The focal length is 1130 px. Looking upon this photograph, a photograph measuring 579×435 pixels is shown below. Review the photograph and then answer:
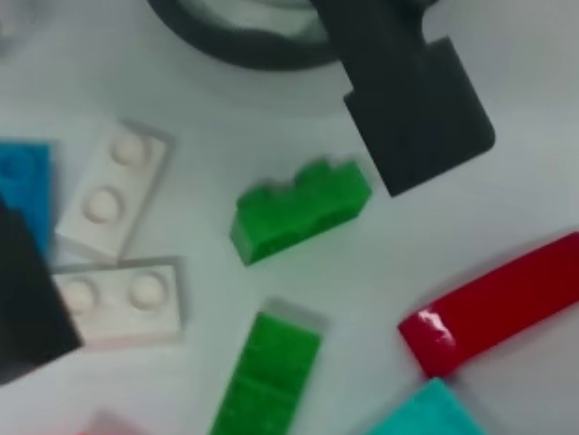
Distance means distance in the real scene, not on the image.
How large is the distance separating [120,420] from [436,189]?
0.096m

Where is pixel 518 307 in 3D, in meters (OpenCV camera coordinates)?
(0.052, 0.021, 0.264)

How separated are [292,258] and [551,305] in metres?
0.060

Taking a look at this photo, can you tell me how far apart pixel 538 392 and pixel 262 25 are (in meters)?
0.106

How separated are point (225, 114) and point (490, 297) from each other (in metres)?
0.078

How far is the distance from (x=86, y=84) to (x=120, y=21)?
0.020m

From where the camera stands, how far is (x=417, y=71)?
0.180m

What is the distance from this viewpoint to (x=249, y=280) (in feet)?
0.877

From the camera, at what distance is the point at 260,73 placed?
0.288m

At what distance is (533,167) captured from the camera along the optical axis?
0.289 m

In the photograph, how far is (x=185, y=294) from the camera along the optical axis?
10.38 inches

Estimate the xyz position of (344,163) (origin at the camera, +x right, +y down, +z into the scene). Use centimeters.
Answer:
(1.3, -1.3, 26.9)

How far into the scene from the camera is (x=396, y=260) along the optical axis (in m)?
0.274

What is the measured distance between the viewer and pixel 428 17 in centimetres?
30.1

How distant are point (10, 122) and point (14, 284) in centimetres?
14.6

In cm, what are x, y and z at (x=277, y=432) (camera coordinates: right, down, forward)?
(-0.3, 4.7, 24.5)

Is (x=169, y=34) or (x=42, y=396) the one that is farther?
(x=169, y=34)

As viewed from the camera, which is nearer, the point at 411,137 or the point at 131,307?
the point at 411,137

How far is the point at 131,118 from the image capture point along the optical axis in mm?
278

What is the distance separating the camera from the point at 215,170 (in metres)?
0.276

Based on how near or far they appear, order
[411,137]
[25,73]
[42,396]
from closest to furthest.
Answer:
[411,137] → [42,396] → [25,73]

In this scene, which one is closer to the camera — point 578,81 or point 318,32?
point 318,32

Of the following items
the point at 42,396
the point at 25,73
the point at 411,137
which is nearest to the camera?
the point at 411,137
